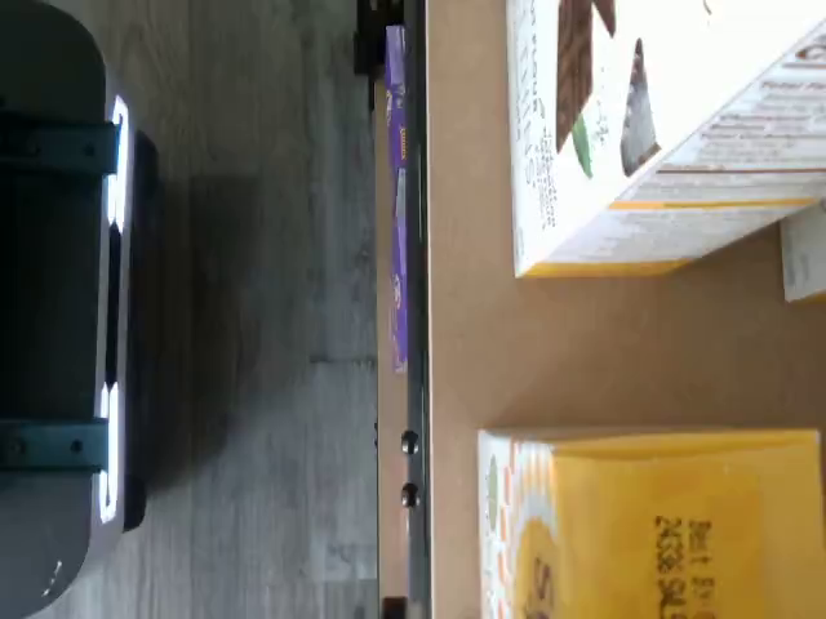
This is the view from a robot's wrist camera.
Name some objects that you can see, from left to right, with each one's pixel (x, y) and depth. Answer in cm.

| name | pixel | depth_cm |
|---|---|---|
| purple box | [395, 47] | 74.3 |
| white cardboard box | [647, 136] | 14.1 |

